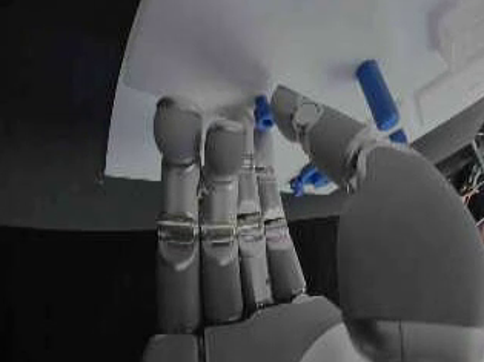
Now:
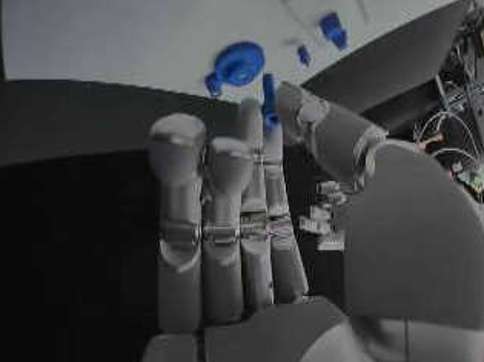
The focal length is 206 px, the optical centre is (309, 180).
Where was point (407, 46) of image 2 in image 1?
[451, 129]
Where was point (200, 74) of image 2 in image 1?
[286, 174]
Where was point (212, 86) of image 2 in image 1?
[298, 186]
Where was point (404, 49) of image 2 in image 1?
[448, 132]
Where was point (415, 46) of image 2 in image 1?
[457, 127]
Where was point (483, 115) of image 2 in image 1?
out of view
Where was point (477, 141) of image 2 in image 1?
out of view
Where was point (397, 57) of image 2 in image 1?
[441, 138]
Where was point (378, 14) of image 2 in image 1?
[433, 116]
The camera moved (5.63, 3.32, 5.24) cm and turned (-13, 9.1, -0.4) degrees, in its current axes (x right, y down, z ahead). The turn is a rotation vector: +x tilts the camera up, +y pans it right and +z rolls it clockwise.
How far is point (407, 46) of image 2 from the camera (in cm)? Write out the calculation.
Match in image 1: (451, 129)
Lens distortion: too large to triangulate
Depth by eye: about 34.7 cm
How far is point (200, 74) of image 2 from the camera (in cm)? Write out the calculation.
Match in image 1: (286, 174)
Lens distortion: too large to triangulate
Depth by eye: about 21.9 cm
